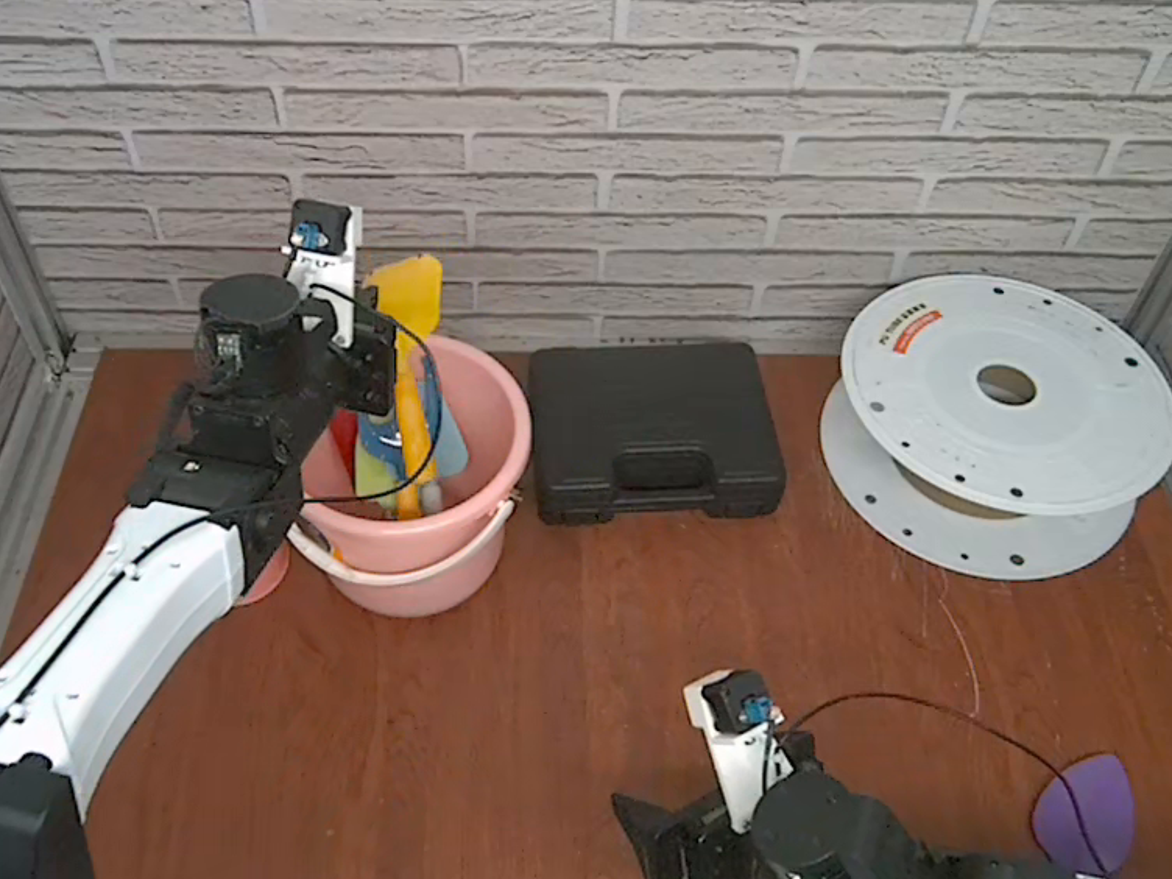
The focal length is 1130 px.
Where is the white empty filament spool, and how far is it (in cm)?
(1006, 429), 103.8 cm
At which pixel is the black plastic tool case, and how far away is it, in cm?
(692, 427), 109.9 cm
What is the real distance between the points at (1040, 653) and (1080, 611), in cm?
6.5
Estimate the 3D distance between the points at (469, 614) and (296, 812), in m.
0.22
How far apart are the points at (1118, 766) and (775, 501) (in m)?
0.36
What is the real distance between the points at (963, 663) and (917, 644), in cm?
4.2
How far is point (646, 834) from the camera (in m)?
0.69
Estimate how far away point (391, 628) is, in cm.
100.6
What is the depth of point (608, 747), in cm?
93.9
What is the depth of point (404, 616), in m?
1.00
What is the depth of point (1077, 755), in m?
0.93
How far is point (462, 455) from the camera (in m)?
1.02
